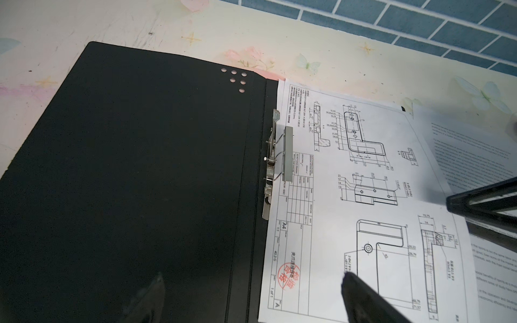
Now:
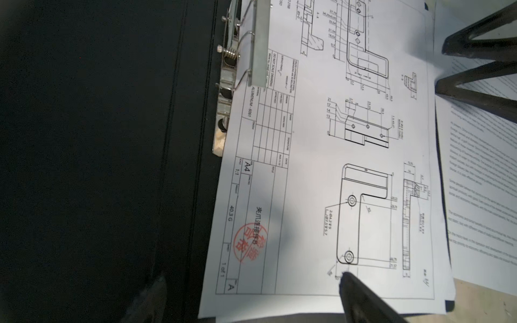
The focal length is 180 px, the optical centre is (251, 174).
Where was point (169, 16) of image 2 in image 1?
[238, 145]
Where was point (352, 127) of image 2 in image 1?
[361, 192]
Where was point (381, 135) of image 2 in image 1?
[389, 196]
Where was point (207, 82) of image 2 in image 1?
[258, 176]
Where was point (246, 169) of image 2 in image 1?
[283, 227]
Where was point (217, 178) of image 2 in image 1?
[266, 232]
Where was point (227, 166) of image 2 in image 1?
[271, 225]
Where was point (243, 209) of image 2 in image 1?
[283, 253]
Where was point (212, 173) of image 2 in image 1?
[263, 229]
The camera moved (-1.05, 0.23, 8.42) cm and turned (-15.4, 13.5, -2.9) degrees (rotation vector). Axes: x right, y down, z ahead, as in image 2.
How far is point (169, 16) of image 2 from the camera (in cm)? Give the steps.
Same point in image 1: (238, 145)
Lens distortion: small, but non-square pixels can throw off triangulation
Estimated depth ≈ 11.8 cm
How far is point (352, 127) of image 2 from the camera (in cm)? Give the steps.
Same point in image 1: (361, 192)
Lens distortion: small
Without the rotation = (361, 192) rotated by (15.4, -13.5, 2.9) degrees = (310, 148)
Parallax in x = 310 − 352 = -42 px
Pixels from centre = 310 − 251 = 59 px
Depth = (focal length × move right − pixels from centre × move ahead) / parallax = (180 × (-1.05) − 59 × 8.42) / (-42) = (-189 − 496.78) / (-42) = -685.78 / (-42) = 16.3 cm
